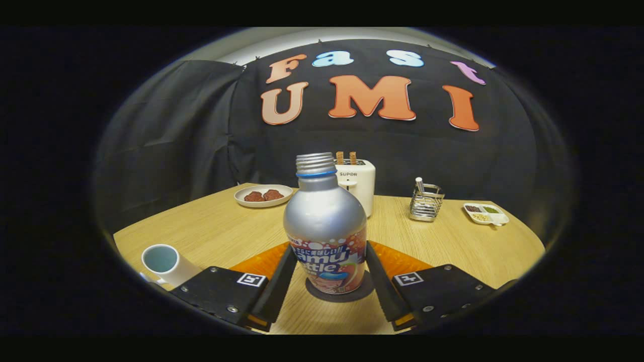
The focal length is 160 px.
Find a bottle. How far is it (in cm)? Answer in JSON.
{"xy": [325, 216], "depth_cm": 10.1}
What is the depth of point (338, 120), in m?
0.67
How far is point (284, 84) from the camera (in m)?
0.69
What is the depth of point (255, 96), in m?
0.77
